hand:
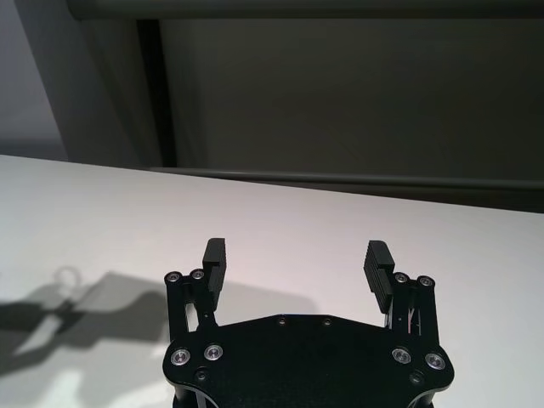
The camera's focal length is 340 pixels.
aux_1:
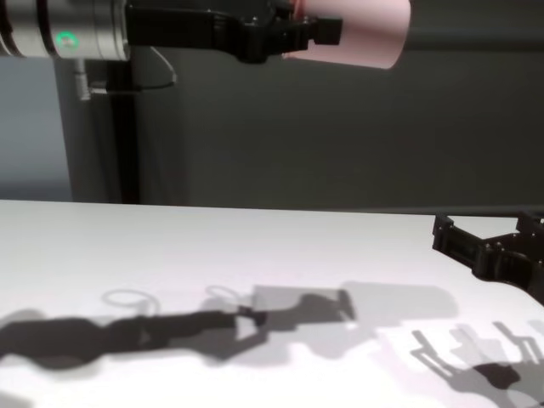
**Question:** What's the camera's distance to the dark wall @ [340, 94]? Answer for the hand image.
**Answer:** 33.2 inches

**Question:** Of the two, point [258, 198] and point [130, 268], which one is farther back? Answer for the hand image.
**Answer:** Point [258, 198]

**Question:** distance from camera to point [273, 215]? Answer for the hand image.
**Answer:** 16.1 inches

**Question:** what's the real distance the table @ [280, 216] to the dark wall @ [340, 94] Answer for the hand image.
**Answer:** 21.7 inches

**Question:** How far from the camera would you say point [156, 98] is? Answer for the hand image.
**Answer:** 36.6 inches

